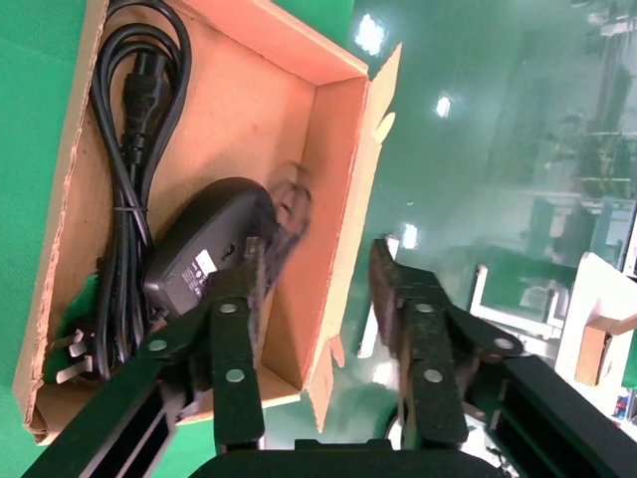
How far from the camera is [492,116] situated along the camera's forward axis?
0.930m

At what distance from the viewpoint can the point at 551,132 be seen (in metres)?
1.216

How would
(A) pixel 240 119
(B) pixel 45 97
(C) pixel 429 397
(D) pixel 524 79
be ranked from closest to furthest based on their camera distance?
1. (C) pixel 429 397
2. (B) pixel 45 97
3. (A) pixel 240 119
4. (D) pixel 524 79

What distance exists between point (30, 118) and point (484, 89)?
0.866 metres

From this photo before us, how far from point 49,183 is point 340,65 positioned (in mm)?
194

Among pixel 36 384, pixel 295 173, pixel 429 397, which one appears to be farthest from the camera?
pixel 295 173

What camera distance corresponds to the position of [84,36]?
0.699 ft

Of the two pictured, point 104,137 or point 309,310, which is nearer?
point 104,137

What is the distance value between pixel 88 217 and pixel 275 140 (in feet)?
0.474

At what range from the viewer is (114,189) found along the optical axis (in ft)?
0.748

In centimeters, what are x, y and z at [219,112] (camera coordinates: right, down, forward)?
(-6.6, -8.4, 28.5)

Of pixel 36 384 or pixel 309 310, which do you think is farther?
pixel 309 310

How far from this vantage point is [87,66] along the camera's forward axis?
7.39 inches

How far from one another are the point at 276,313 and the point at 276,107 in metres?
0.160

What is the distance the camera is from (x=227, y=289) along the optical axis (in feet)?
0.413

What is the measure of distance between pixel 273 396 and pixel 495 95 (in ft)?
2.770

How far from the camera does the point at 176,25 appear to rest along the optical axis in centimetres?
23.5

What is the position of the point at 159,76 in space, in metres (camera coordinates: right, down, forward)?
(-0.088, -0.090, 0.234)

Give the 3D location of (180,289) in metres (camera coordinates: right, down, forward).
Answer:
(-0.077, 0.028, 0.237)

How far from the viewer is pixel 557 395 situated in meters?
0.090

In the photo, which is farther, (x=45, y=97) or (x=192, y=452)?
(x=192, y=452)

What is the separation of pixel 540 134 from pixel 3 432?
1.258 m

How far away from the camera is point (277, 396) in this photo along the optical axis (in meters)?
0.316
